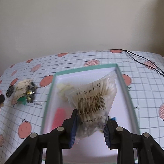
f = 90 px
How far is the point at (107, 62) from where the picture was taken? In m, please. 0.363 meters
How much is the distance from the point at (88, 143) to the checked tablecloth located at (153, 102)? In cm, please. 21.3 centimeters
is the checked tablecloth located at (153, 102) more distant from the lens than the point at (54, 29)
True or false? false
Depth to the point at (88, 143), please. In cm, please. 17.4 centimeters
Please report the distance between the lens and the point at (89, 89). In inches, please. 4.7 inches
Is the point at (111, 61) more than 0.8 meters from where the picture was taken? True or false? false
